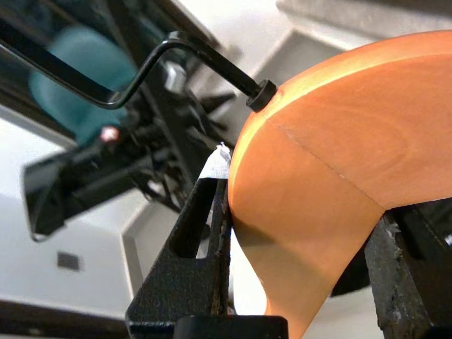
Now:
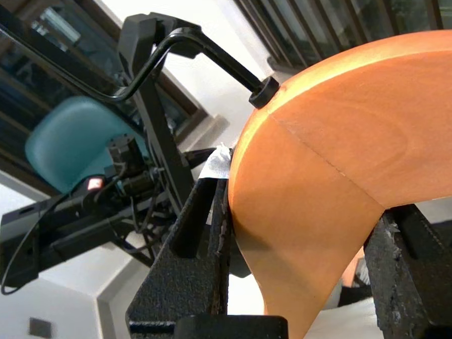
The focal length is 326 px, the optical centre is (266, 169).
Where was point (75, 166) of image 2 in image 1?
[81, 103]
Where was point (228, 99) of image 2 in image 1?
[240, 24]
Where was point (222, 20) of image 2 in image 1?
out of view
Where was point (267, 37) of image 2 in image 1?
out of view
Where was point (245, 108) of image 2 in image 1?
[259, 35]
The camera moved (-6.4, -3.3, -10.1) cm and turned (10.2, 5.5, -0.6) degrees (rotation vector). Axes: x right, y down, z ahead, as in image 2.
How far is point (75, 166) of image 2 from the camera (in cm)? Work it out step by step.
Match in image 1: (81, 103)
Lens distortion: small
Corrected for the turn = (81, 103) rotated by (-10.2, -5.5, 0.6) degrees = (42, 158)
Shift in x = 42 - 75 = -33 px
Pixels from centre = 42 - 266 = -224 px
Depth = (focal length · move right - pixels from centre · move ahead) / shift = (326 · (-6.4) - (-224) · (-10.1)) / (-33) = (-2086.4 - 2262.4) / (-33) = -4348.8 / (-33) = 131.8 cm
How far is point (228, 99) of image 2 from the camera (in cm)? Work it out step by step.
Match in image 1: (240, 24)
Lens distortion: small
Corrected for the turn = (240, 24) rotated by (-10.2, -5.5, 0.6) degrees = (212, 87)
Shift in x = 212 - 228 = -16 px
Pixels from centre = 212 - 266 = -54 px
Depth = (focal length · move right - pixels from centre · move ahead) / shift = (326 · (-6.4) - (-54) · (-10.1)) / (-16) = (-2086.4 - 545.4) / (-16) = -2631.8 / (-16) = 164.5 cm
